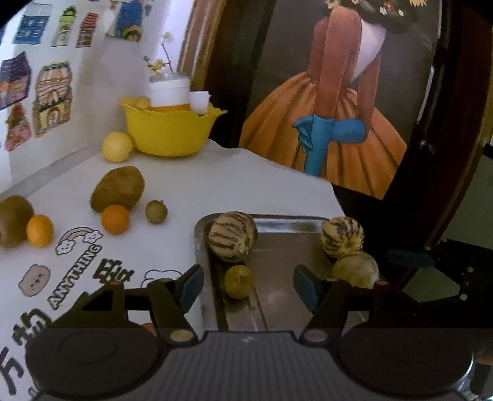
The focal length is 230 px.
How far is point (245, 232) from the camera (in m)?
0.219
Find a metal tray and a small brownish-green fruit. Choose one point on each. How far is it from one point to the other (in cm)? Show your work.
Metal tray: pixel (288, 242), depth ≈ 28.1 cm
Small brownish-green fruit: pixel (156, 210), depth ≈ 24.7 cm
Difference in the image plane ≈ 16.0 cm
Depth difference = 28.1 − 24.7 = 3.4 cm
Total distance = √(difference in the image plane² + depth difference²) = √(16.0² + 3.4²) = 16.4 cm
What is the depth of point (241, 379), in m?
0.040
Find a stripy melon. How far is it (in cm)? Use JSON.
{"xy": [343, 236], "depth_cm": 24.6}
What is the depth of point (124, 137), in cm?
34.6
